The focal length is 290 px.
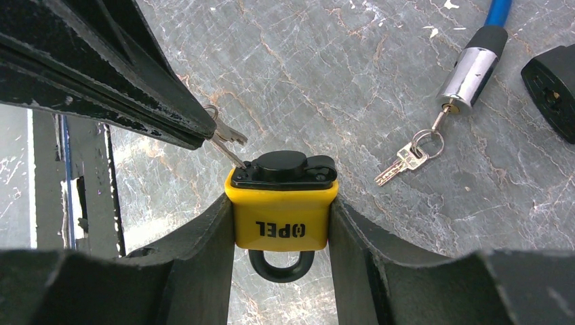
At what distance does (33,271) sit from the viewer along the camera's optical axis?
33mm

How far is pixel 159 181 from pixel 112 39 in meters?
0.215

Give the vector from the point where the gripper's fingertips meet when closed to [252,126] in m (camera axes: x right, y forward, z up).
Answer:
(-0.029, 0.115, 0.050)

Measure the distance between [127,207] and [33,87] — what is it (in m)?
0.248

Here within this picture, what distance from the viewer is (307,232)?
0.427 ft

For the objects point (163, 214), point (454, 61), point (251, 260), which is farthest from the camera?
point (163, 214)

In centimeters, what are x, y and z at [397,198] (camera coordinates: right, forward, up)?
(8.0, 21.1, -2.5)

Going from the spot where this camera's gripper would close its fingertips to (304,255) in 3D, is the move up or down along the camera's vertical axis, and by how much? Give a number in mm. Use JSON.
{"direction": "down", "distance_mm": 30}

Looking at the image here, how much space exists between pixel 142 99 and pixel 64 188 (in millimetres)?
316

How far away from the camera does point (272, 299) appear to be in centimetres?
22.7

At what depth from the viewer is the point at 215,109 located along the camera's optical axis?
10.42 inches

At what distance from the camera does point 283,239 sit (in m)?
0.131

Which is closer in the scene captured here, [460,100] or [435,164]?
[460,100]

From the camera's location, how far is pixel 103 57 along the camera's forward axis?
80 millimetres

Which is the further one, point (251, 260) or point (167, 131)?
point (251, 260)

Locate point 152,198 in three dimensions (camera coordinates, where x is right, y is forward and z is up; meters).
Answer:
(-0.131, 0.287, -0.035)

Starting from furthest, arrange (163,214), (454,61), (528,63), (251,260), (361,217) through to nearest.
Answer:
(163,214) → (454,61) → (528,63) → (251,260) → (361,217)

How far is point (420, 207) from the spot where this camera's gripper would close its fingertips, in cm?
11.1

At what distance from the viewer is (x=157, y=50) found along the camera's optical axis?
0.382ft

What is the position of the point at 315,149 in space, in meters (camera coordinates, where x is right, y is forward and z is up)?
(0.024, 0.240, 0.011)

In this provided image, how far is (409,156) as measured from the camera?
0.212 m

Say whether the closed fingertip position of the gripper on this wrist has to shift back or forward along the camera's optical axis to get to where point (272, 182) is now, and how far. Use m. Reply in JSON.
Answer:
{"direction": "back", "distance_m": 0.024}

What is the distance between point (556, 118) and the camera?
0.180 metres

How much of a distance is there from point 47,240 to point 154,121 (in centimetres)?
32.6

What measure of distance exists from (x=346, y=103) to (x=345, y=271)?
6.59 inches

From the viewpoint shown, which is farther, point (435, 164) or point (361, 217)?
point (435, 164)
